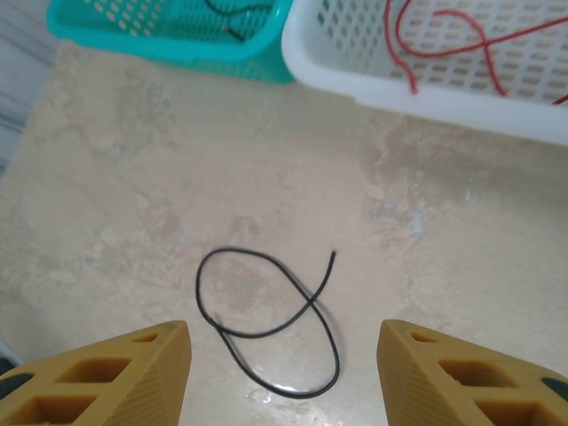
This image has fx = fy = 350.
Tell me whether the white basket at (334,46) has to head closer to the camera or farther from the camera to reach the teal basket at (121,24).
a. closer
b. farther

b

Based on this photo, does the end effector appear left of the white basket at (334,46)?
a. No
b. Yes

b

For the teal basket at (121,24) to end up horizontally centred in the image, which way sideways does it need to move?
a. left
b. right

b

